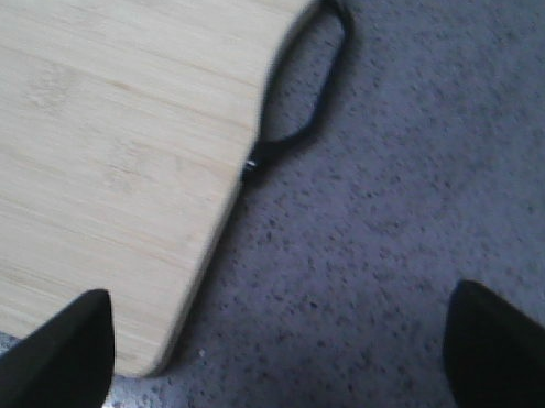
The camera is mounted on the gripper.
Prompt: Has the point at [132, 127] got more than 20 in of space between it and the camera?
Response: No

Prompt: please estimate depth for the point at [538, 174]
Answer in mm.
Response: It's about 227 mm away.

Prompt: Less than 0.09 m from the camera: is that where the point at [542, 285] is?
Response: No

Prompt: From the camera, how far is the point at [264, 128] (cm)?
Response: It's roughly 23.1 cm from the lens.

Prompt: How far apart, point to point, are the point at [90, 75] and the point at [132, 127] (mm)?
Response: approx 30 mm

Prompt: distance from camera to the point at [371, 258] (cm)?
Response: Roughly 21.3 cm.

